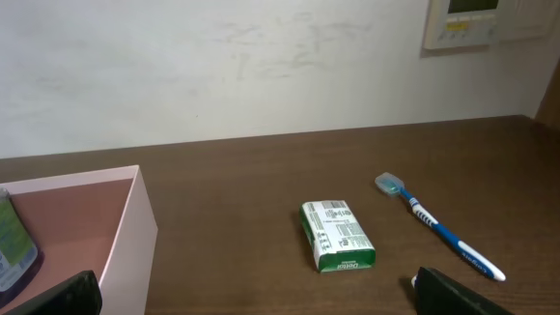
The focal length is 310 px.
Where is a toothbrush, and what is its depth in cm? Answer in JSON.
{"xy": [390, 184], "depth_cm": 42.1}
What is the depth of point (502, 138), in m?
0.544
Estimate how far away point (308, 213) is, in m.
0.356
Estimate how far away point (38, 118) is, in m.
0.596
